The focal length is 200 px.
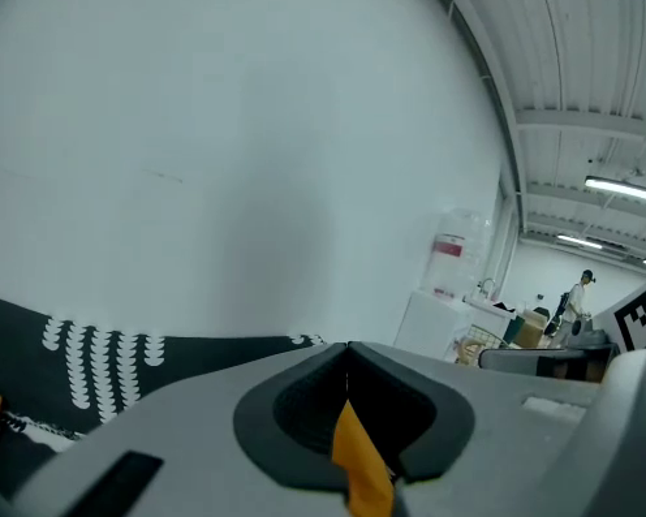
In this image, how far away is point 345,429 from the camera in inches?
16.64

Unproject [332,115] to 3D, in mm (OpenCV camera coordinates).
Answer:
(20, -430, 511)

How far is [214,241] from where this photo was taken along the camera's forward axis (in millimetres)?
453

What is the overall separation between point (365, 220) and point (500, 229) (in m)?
3.648

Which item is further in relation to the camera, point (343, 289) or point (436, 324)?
point (436, 324)

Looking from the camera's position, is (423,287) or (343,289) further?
(423,287)

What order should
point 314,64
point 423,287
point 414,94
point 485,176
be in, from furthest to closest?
1. point 485,176
2. point 423,287
3. point 414,94
4. point 314,64

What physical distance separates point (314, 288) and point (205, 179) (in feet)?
1.446

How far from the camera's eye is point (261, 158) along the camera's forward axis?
45.3cm

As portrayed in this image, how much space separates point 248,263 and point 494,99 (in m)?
2.608

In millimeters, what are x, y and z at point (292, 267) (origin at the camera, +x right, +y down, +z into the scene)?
(-90, 27, 586)

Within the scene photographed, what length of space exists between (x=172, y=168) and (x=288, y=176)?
0.913 feet

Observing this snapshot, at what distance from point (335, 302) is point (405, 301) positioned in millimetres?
494

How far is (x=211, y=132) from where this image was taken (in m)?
0.376

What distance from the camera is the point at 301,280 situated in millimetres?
615

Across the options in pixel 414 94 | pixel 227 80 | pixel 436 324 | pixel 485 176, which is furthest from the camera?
pixel 485 176

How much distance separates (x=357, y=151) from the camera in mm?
594

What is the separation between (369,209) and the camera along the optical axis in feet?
2.252

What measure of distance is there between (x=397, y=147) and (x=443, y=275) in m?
0.675

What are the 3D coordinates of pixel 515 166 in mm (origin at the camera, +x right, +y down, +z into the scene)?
(2911, -1395, 2021)

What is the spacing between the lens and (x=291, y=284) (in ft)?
1.965

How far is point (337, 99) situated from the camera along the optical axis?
1.645 ft
